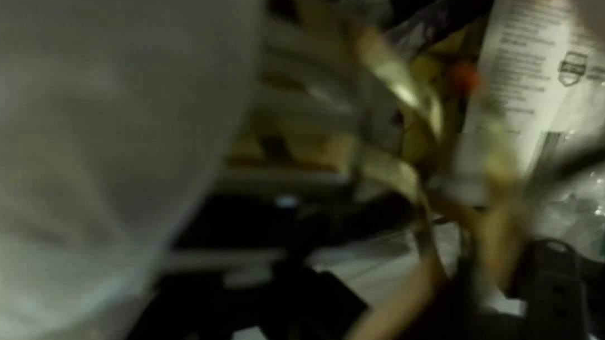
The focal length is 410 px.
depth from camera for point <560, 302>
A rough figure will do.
88 mm.
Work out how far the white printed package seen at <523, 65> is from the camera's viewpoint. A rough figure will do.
117 mm.
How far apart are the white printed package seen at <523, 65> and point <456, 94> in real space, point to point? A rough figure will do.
21 mm.
